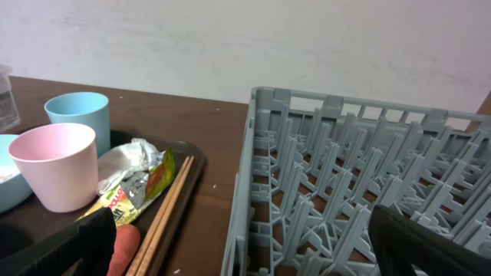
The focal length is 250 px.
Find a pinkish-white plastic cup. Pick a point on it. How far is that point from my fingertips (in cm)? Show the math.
Where the fingertips would meet: at (242, 228), depth ~ 9.5 cm
Pinkish-white plastic cup: at (54, 150), depth ~ 29.1 cm
Forward = object depth - fingertip depth = 29.1 - 9.5 = 19.6 cm
Right of the fingertips ~ -22.3 cm
Down from the fingertips ~ -1.9 cm
Straight-line distance = sqrt(forward**2 + right**2 + down**2) = sqrt(19.6**2 + (-22.3)**2 + (-1.9)**2) = 29.7 cm
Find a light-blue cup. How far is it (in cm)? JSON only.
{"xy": [80, 107], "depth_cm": 36.0}
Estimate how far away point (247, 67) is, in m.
0.57
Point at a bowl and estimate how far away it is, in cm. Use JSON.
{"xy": [16, 191], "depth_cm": 27.6}
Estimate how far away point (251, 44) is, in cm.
54.6
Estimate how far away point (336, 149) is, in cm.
31.3
